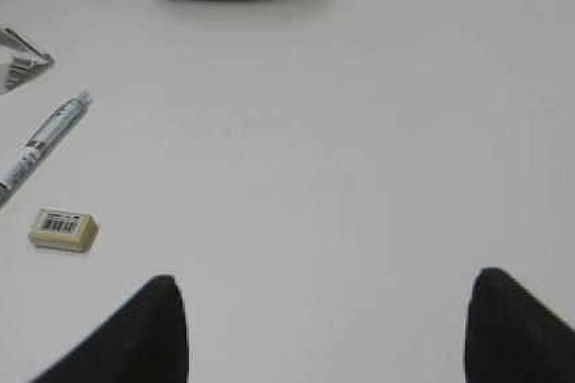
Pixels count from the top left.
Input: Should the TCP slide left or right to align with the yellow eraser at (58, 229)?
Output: left
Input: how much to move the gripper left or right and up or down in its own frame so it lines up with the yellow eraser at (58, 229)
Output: left: 15.7 centimetres, down: 10.9 centimetres
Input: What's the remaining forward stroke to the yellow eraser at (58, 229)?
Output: around 24.8 centimetres
